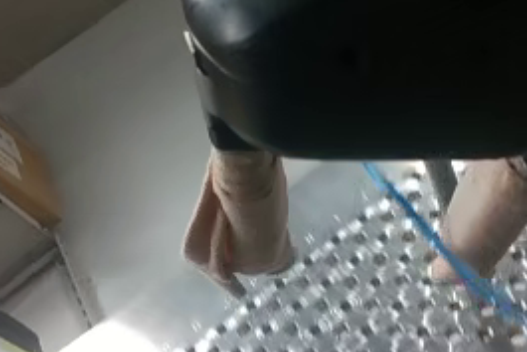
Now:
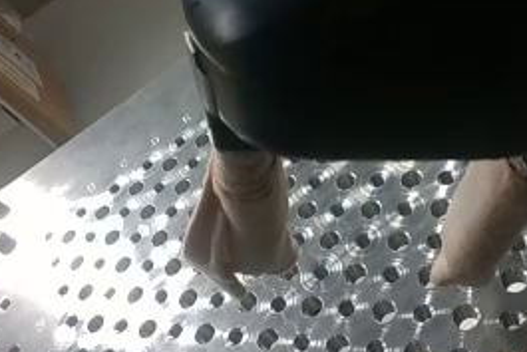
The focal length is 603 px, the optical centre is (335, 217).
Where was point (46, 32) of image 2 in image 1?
[23, 103]
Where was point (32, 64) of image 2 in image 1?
[12, 140]
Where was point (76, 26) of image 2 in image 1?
[54, 97]
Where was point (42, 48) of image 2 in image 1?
[19, 119]
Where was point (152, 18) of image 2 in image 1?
[131, 90]
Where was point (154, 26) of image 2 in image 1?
[133, 98]
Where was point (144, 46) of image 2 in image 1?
[124, 118]
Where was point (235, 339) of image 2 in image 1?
out of view
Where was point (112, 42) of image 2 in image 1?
[91, 114]
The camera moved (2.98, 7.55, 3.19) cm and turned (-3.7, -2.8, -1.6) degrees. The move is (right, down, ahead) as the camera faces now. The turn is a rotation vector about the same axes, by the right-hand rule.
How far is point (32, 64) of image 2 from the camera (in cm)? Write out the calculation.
In image 1: (12, 140)
Lens distortion: small
Corrected for the turn = (12, 140) rotated by (3.7, 2.8, 1.6) degrees = (49, 94)
Disparity in y = 94 - 64 = 30 px
Pixels from centre = 94 - 217 = -123 px
Depth = (focal length * move down - pixels from centre * move ahead) / disparity = (603 * 7.55 - (-123) * 3.19) / 30 = (4552.65 - (-392.37)) / 30 = 4945.02 / 30 = 164.8 cm
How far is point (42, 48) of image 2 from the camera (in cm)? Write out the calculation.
In image 1: (19, 119)
Lens distortion: small
Corrected for the turn = (19, 119) rotated by (3.7, 2.8, 1.6) degrees = (55, 73)
Disparity in y = 73 - 48 = 25 px
Pixels from centre = 73 - 217 = -144 px
Depth = (focal length * move down - pixels from centre * move ahead) / disparity = (603 * 7.55 - (-144) * 3.19) / 25 = (4552.65 - (-459.36)) / 25 = 5012.01 / 25 = 200.5 cm
